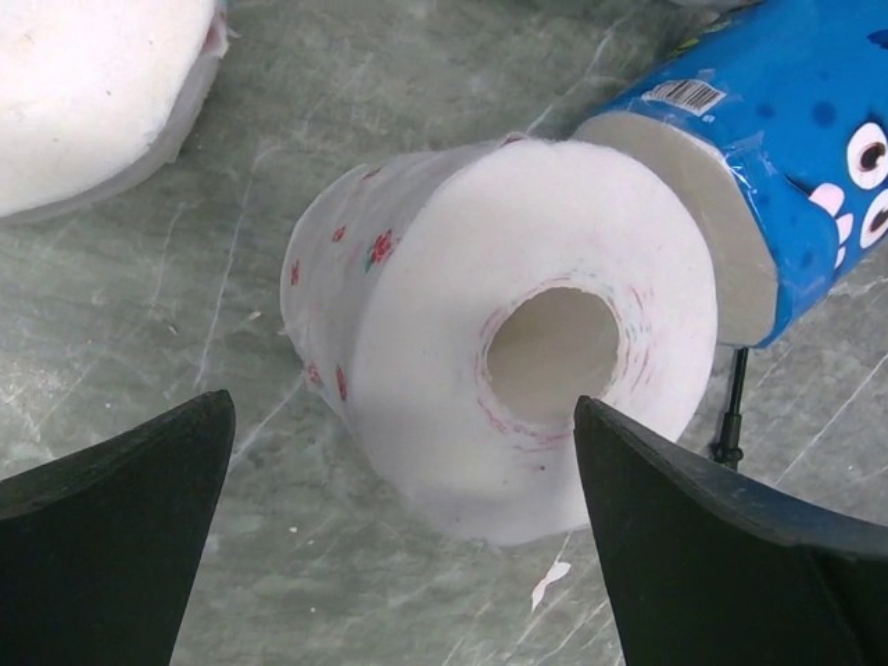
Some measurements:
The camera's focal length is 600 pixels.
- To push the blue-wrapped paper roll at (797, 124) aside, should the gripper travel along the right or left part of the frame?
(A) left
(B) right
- (B)
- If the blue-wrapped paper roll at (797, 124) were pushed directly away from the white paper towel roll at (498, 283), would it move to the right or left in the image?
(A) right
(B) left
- (A)
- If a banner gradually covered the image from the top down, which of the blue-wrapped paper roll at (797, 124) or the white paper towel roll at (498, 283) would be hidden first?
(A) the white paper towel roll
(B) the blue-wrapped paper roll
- (B)
